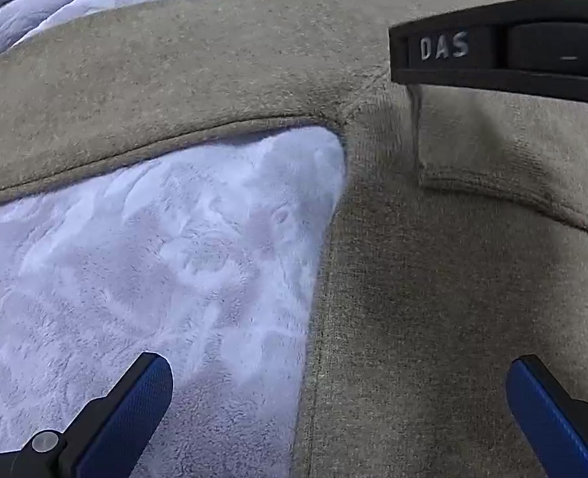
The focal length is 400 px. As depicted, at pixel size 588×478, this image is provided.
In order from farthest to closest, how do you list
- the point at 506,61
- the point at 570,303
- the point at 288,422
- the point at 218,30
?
the point at 218,30 > the point at 570,303 > the point at 288,422 > the point at 506,61

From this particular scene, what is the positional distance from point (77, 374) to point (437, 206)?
0.185 metres

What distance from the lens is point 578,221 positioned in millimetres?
185

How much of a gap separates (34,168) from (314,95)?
0.157 meters

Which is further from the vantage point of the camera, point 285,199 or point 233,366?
point 285,199

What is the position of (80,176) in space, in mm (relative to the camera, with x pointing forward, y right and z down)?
(187, -112, -32)

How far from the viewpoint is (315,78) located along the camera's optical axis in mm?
205

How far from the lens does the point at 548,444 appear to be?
7.2 centimetres

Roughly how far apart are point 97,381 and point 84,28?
218mm

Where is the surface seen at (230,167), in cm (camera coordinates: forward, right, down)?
(19.4, -3.2, -3.5)

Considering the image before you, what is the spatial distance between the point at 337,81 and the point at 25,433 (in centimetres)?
23.7

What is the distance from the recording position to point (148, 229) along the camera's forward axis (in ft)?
0.587

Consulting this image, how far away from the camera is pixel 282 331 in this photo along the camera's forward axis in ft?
0.540

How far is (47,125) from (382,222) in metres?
0.191

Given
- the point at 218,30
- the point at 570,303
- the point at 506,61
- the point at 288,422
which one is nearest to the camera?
the point at 506,61

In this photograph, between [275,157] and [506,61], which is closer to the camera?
[506,61]

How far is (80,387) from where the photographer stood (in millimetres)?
149

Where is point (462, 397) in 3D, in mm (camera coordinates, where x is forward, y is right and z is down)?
(152, 71, 68)

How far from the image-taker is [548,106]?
21.6 cm

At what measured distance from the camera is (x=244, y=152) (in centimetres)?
19.8

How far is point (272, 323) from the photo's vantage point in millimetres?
166

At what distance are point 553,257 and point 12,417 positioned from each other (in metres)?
0.282

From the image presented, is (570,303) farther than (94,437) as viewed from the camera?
Yes
